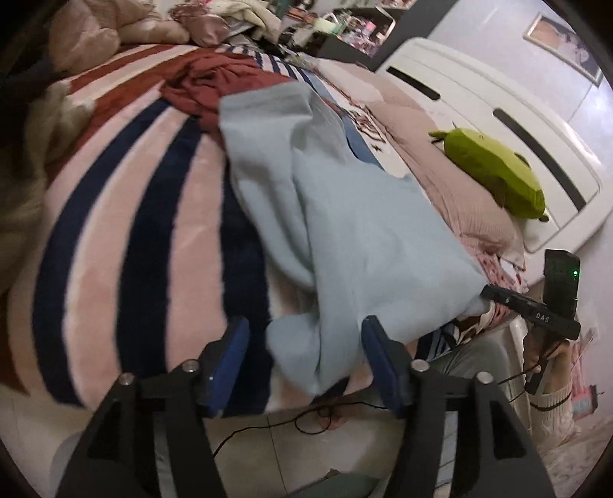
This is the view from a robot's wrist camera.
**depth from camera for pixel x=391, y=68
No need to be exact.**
41 in

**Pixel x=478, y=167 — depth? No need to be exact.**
18 in

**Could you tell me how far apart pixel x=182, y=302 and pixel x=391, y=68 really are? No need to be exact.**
66 in

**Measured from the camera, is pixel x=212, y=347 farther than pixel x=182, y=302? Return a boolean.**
false

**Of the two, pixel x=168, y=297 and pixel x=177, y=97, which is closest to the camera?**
pixel x=168, y=297

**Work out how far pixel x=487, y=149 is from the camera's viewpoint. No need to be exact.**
17 in

